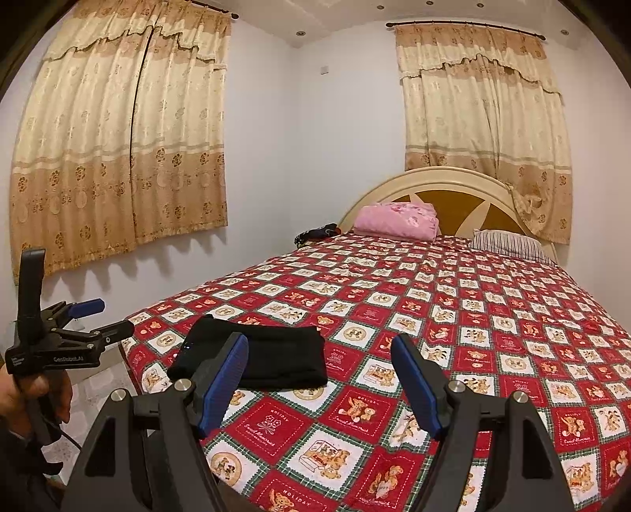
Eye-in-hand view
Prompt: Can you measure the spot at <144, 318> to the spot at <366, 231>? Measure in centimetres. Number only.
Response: 139.3

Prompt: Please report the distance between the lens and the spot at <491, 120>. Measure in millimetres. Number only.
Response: 1216

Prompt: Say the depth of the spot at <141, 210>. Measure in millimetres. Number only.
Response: 1093

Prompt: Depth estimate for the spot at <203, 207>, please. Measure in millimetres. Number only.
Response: 1450

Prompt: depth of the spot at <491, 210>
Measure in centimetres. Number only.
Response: 141.2

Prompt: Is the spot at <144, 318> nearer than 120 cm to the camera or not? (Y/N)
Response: Y

